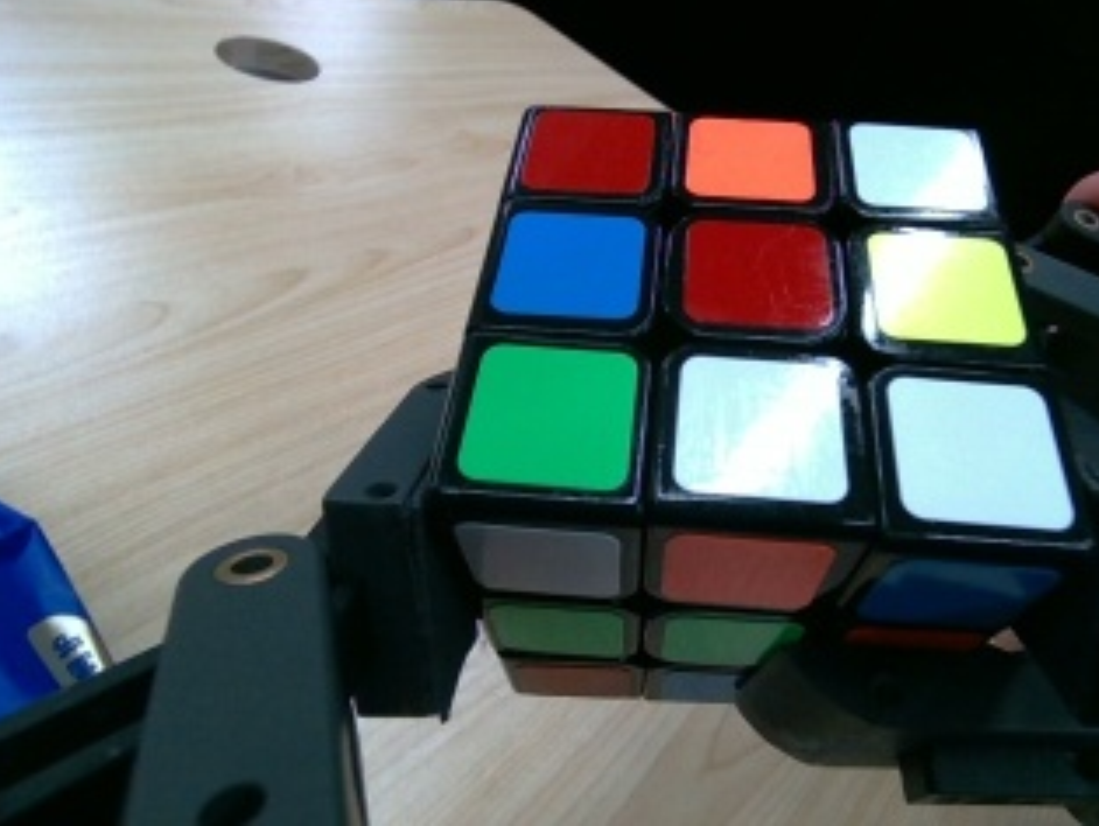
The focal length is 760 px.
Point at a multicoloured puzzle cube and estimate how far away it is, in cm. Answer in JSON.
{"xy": [754, 456], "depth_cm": 6.7}
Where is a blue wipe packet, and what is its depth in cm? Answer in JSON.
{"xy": [1, 631], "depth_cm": 13.9}
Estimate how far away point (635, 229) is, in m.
0.08
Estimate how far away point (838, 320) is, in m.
0.07
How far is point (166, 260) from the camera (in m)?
0.27
